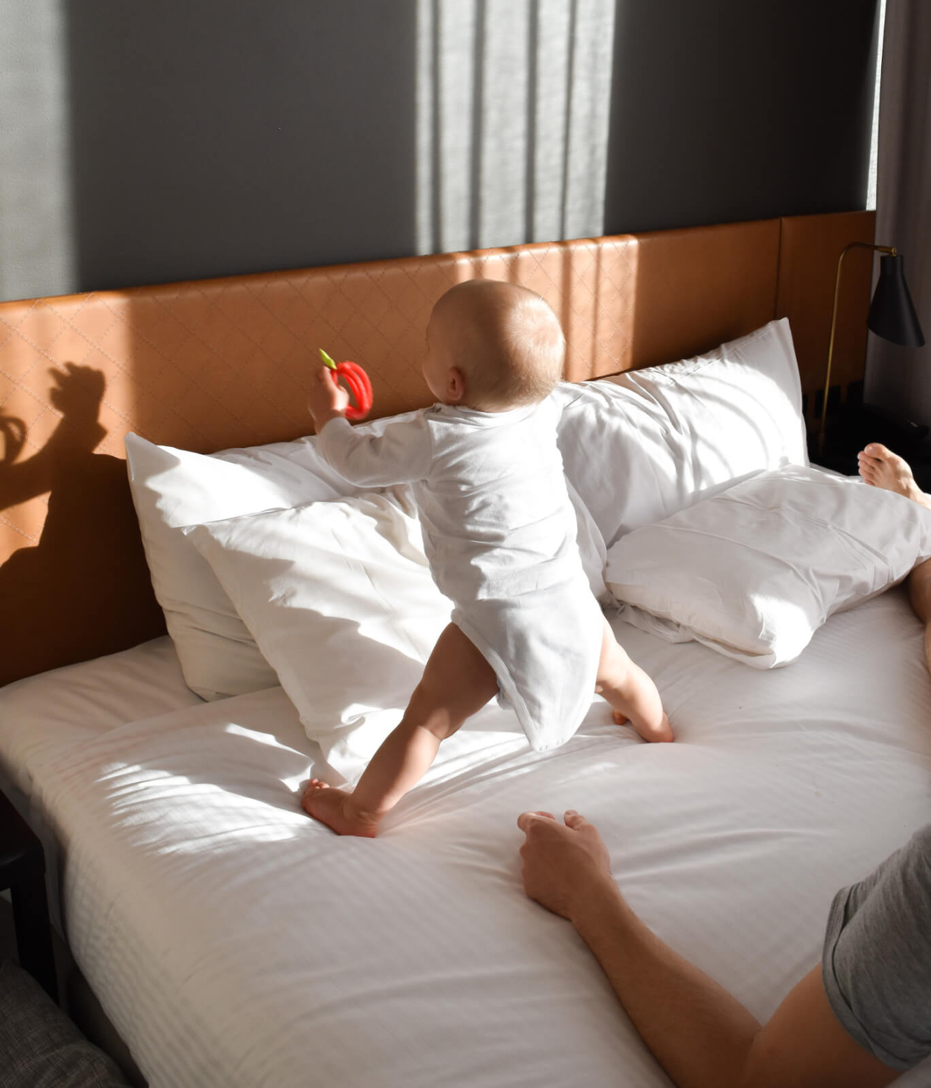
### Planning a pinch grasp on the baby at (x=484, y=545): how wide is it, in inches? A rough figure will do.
11

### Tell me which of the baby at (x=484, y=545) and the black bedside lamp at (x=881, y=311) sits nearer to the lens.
baby

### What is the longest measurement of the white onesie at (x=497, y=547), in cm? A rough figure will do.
41

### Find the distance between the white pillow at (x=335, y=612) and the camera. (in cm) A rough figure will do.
190

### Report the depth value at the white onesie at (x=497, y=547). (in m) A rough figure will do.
1.77

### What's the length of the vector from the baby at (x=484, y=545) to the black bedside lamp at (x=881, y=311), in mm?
1258

